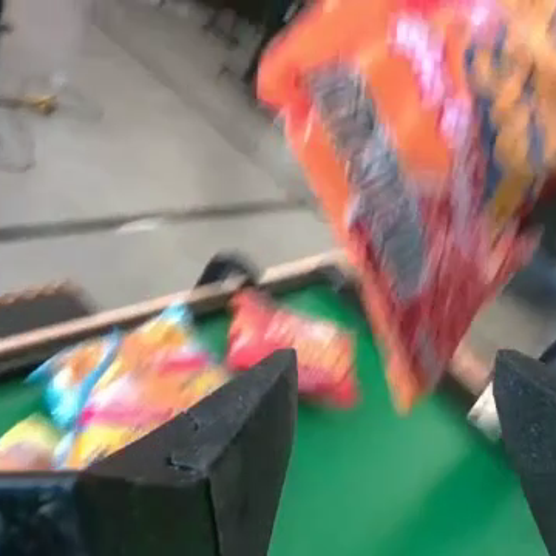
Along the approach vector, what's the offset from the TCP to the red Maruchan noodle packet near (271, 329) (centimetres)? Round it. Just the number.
39

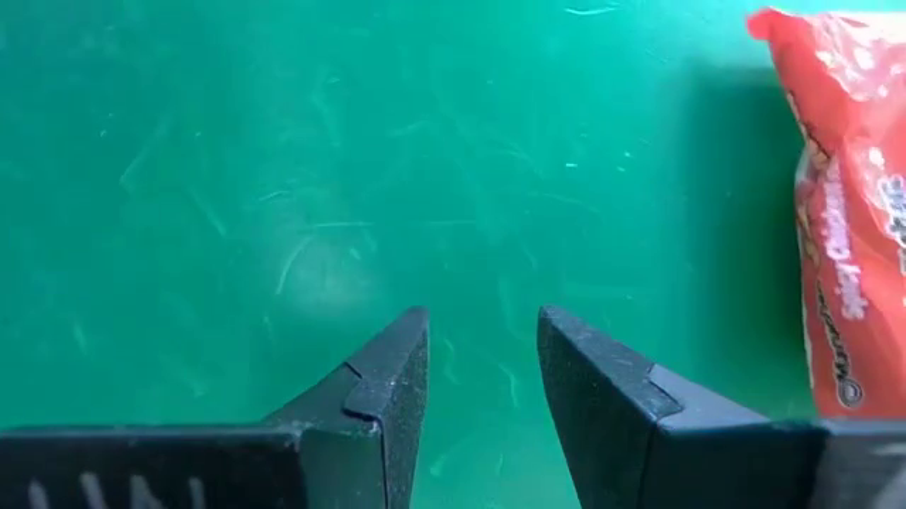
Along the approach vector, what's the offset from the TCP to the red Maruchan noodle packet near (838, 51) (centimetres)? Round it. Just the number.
5

